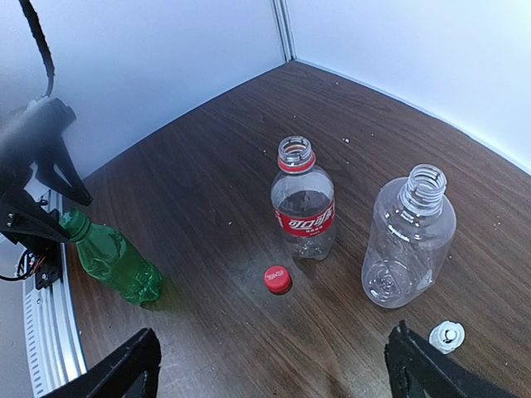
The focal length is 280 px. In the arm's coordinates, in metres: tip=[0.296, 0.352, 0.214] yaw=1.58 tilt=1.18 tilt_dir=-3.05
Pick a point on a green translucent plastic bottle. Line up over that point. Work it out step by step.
Green translucent plastic bottle: pixel (111, 260)
Where the gripper would land: (313, 387)
Offset right in the image ≈ -0.191 m
Offset up in the image ≈ 0.108 m
Image right, in the arm's axes = (cos(yaw), sin(yaw)) = (cos(1.58), sin(1.58)) = (-0.009, 1.000)
Image up, in the arm's axes = (-sin(yaw), cos(yaw)) = (-1.000, -0.009)
Move = offset right * image right + offset up * image up = -0.191 * (-0.009, 1.000) + 0.108 * (-1.000, -0.009) = (-0.106, -0.192) m
Target = tip + move = (0.296, 0.352) + (-0.106, -0.192) = (0.190, 0.160) m
Length of the move = sqrt((-0.106)^2 + (-0.192)^2) = 0.219 m
Lined up already (within 0.02 m)? 0.219 >= 0.02, so no
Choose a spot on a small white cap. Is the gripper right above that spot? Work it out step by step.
Small white cap: pixel (446, 336)
Where the gripper would land: (313, 387)
Offset right in the image ≈ 0.137 m
Offset up in the image ≈ 0.025 m
Image right, in the arm's axes = (cos(yaw), sin(yaw)) = (cos(1.58), sin(1.58)) = (-0.009, 1.000)
Image up, in the arm's axes = (-sin(yaw), cos(yaw)) = (-1.000, -0.009)
Move = offset right * image right + offset up * image up = 0.137 * (-0.009, 1.000) + 0.025 * (-1.000, -0.009) = (-0.026, 0.137) m
Target = tip + move = (0.296, 0.352) + (-0.026, 0.137) = (0.270, 0.489) m
Length of the move = sqrt((-0.026)^2 + 0.137^2) = 0.139 m
Lined up (within 0.02 m)? 0.139 >= 0.02, so no
